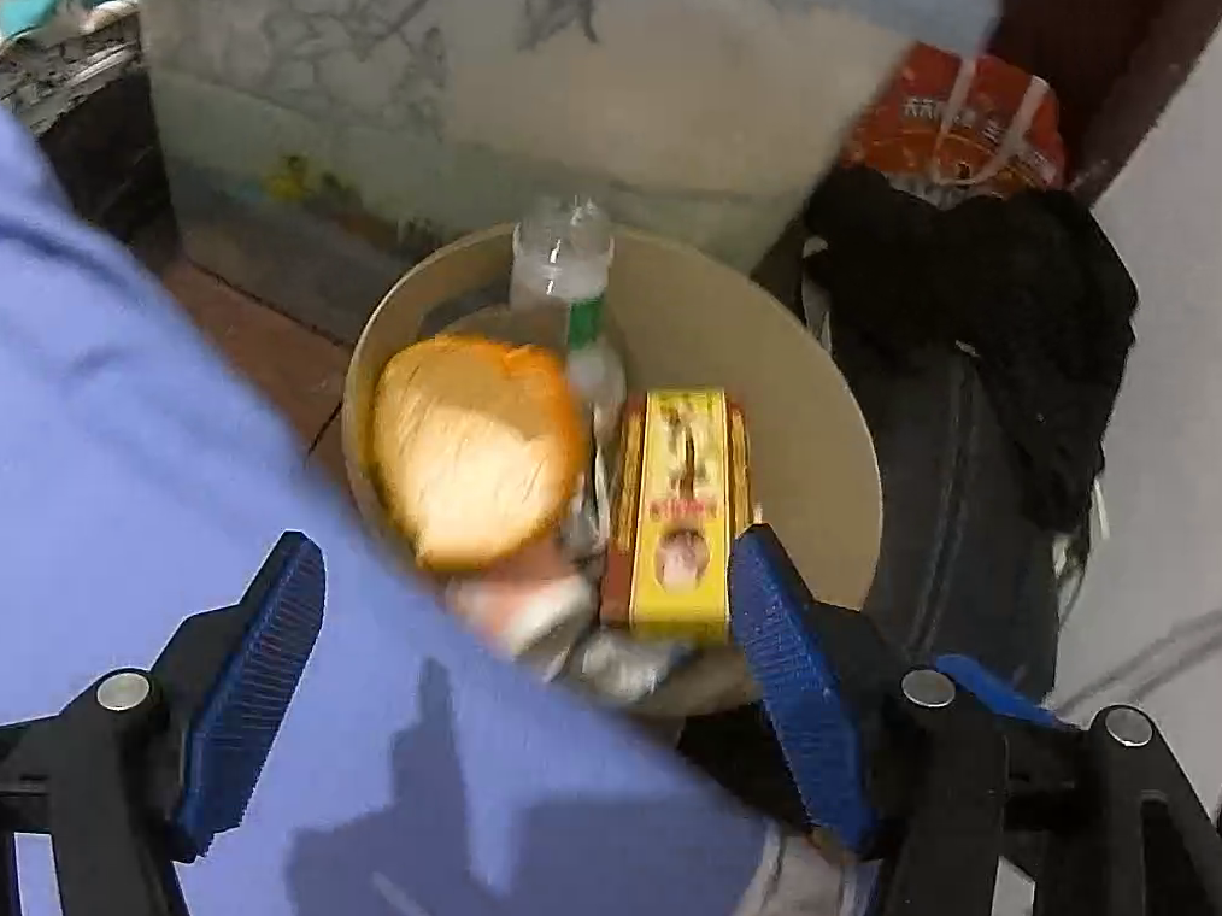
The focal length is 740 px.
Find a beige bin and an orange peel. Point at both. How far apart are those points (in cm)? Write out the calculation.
Beige bin: at (840, 422), depth: about 30.8 cm
Orange peel: at (473, 452), depth: about 25.4 cm
Offset in the image plane: about 15.7 cm
Depth offset = 30.8 - 25.4 = 5.4 cm
Distance = sqrt(offset in the image plane^2 + depth offset^2) = sqrt(15.7^2 + 5.4^2) = 16.6 cm
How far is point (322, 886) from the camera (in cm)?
14.0
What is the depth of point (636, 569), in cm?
27.4
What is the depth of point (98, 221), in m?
0.475
